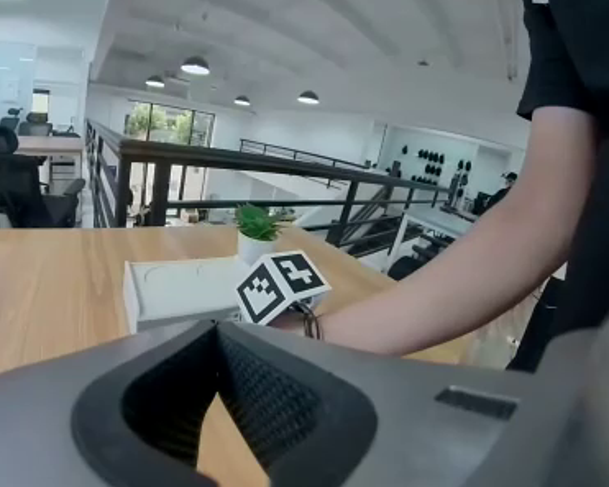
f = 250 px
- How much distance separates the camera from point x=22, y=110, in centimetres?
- About 183.8 centimetres.
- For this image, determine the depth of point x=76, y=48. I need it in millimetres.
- Somewhere near 2163 millimetres.
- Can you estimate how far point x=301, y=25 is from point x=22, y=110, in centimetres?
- Somewhere around 520.8 centimetres.
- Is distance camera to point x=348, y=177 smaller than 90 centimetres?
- Nope.
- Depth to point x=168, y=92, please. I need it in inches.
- I'd estimate 190.4 inches.
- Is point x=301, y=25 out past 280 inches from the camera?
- Nope.
